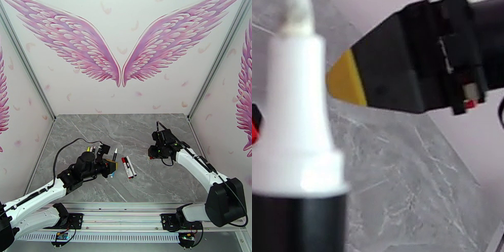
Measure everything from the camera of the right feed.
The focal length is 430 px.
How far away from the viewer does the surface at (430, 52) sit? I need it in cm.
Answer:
About 24.6 centimeters from the camera.
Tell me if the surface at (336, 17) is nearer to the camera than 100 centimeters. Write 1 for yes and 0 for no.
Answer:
1
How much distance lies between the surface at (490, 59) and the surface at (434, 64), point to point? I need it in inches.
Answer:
approx 1.3 inches
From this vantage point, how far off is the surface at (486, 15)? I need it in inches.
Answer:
9.6 inches.
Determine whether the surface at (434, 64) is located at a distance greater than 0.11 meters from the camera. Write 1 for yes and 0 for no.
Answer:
1
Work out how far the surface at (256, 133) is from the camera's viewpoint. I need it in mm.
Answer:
Somewhere near 376 millimeters.
